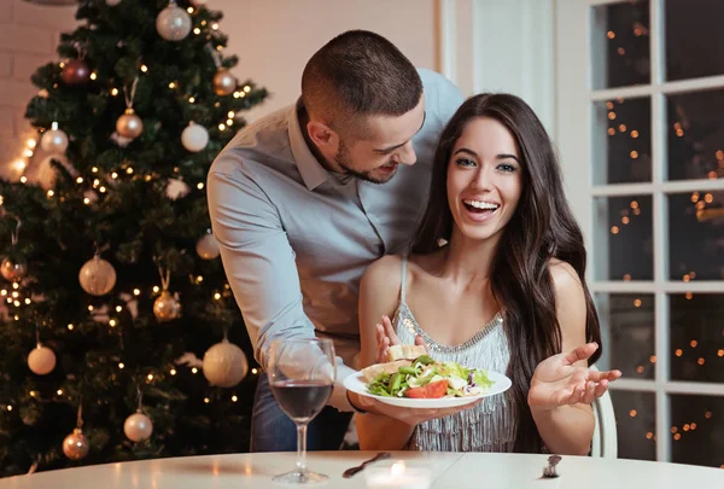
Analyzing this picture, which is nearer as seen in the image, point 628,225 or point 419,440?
point 419,440

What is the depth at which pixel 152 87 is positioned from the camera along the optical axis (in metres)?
3.16

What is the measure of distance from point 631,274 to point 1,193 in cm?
230

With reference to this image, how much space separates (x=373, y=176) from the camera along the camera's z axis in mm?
2139

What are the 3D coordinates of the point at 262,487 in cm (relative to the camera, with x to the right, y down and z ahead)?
(-14, 34, 129)

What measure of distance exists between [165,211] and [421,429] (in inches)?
54.9

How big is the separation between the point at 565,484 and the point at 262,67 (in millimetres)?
3112

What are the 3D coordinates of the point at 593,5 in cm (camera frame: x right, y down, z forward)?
(88, -91, 350)

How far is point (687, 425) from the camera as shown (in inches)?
132

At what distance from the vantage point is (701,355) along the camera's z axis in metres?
3.32

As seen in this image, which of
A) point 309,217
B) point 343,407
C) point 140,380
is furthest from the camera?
point 140,380

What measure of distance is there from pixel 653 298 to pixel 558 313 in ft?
4.80

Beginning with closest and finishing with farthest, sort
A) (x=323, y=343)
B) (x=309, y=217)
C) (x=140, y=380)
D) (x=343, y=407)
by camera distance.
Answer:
(x=323, y=343) < (x=343, y=407) < (x=309, y=217) < (x=140, y=380)

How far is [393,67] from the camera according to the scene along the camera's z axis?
6.64 ft

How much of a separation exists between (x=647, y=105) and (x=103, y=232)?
2.04 metres

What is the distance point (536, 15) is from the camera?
359cm

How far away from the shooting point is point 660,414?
3369 mm

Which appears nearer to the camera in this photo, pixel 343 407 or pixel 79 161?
pixel 343 407

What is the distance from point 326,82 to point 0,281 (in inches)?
68.2

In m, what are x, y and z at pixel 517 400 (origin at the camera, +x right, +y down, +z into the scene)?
(0.34, 0.34, 2.00)

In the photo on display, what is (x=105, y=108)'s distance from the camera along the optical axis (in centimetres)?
319

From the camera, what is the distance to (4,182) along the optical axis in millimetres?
3174
